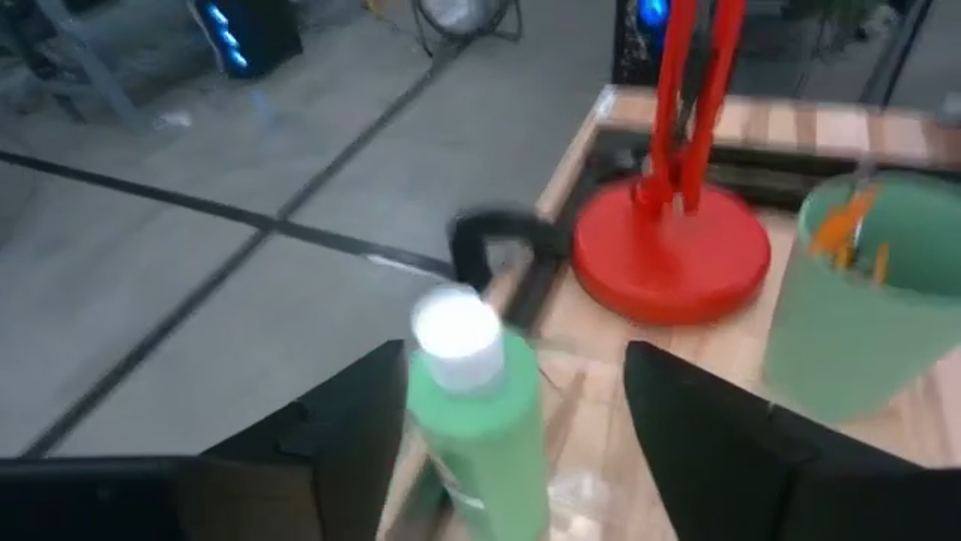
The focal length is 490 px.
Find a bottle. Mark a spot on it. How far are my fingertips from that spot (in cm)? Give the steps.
Where the fingertips would meet: pixel (529, 360), depth ≈ 11.0 cm
Bottle: pixel (475, 374), depth ≈ 16.2 cm
Ahead = object depth − fingertip depth = 16.2 − 11.0 = 5.2 cm
Right of the fingertips ≈ -1.3 cm
Down from the fingertips ≈ 1.4 cm
Straight-line distance = √(ahead² + right² + down²) = √(5.2² + (-1.3)² + 1.4²) = 5.5 cm
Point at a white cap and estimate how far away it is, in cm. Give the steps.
Position in the image: (455, 320)
Opposite edges: (425, 352), (498, 322)
Size in the image = √((498 − 425)² + (352 − 322)²) = 79 px
True size ≈ 2.7 cm
Distance from the camera = focal length × true size / size in the image = 490 × 2.7 / 79 = 16.7 cm
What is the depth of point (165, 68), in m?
3.09
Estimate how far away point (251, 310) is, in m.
1.56
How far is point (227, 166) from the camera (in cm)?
223.0
